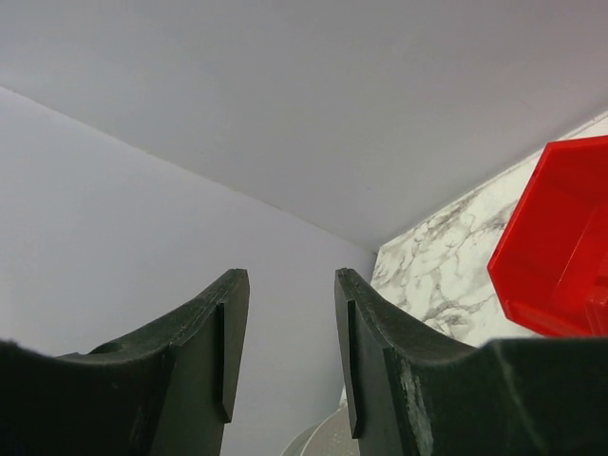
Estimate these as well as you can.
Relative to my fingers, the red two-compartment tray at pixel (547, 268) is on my right.
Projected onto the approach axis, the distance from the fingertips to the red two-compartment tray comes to 13.1cm.
